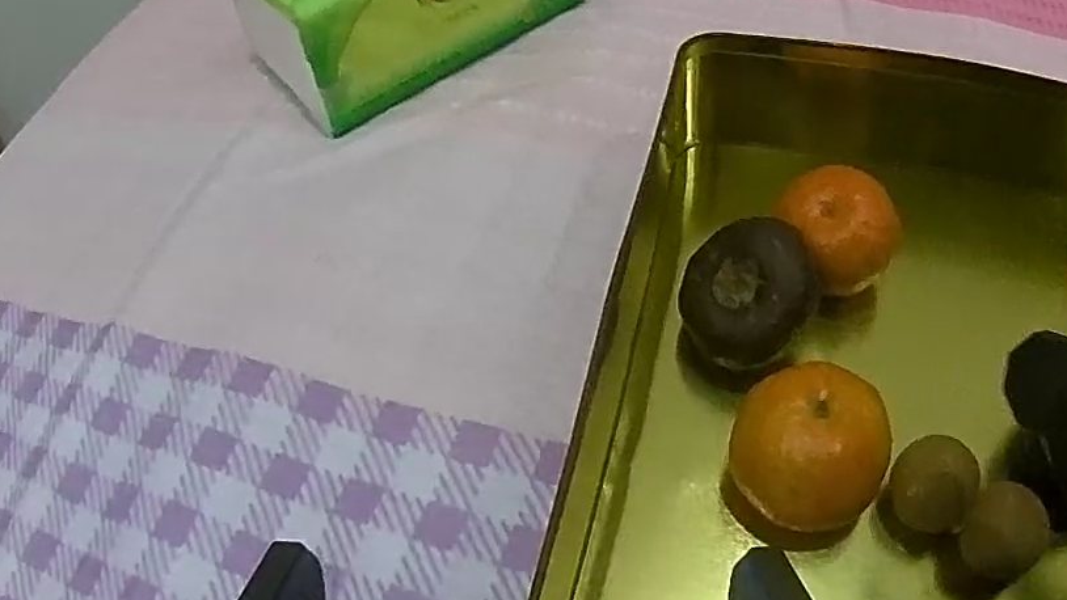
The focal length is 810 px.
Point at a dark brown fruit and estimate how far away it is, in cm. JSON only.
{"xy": [749, 291], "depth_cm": 20.7}
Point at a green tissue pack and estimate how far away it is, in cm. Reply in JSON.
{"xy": [362, 1], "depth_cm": 27.9}
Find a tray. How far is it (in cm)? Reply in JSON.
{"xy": [1054, 208], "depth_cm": 23.8}
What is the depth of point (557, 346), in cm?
24.0
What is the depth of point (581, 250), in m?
0.259
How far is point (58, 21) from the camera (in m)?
0.718
